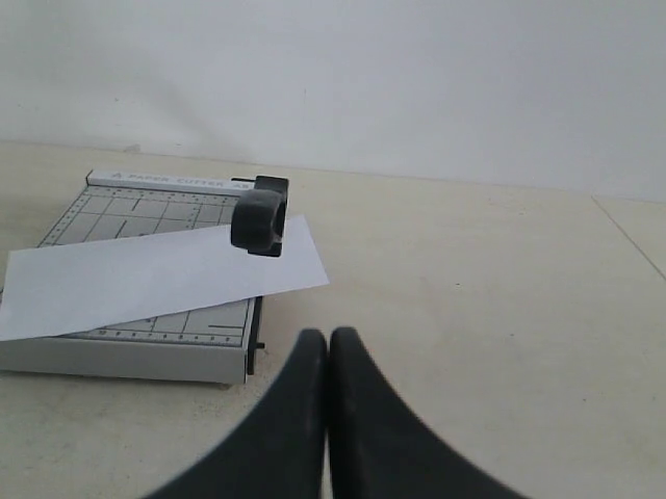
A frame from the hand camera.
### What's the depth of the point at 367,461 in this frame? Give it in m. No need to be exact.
Estimated at 0.07 m.

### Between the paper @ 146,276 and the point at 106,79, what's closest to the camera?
It looks like the paper @ 146,276 is nearer.

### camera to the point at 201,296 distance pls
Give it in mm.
The point at 201,296 sits about 369 mm away.

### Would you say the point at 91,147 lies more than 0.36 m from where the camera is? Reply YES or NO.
YES

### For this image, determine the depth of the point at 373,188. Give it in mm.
Around 623 mm.

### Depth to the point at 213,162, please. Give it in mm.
I'd estimate 639 mm.

